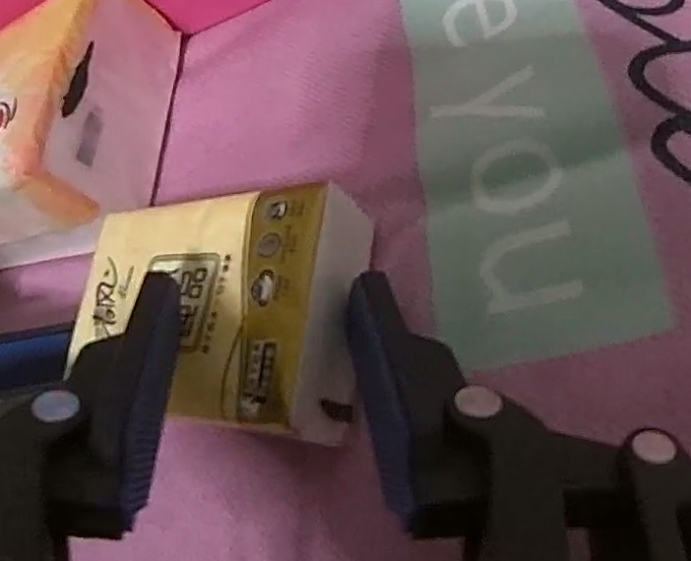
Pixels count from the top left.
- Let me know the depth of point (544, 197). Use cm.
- 12.4 centimeters
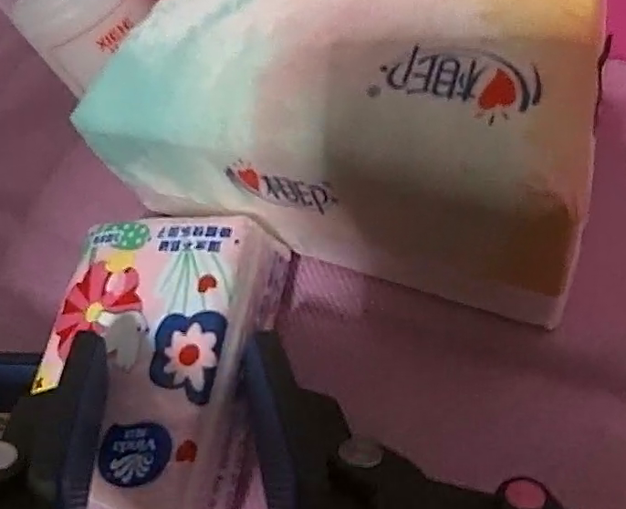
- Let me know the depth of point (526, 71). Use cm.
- 9.4 centimeters
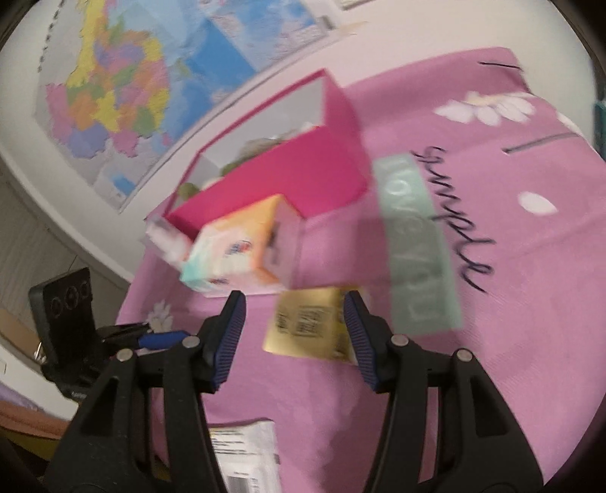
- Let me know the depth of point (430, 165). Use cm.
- 19.4 centimeters
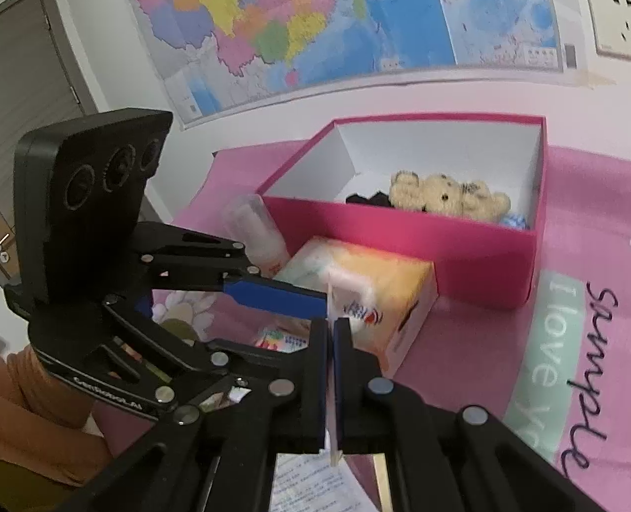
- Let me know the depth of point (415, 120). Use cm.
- 32.7 centimeters
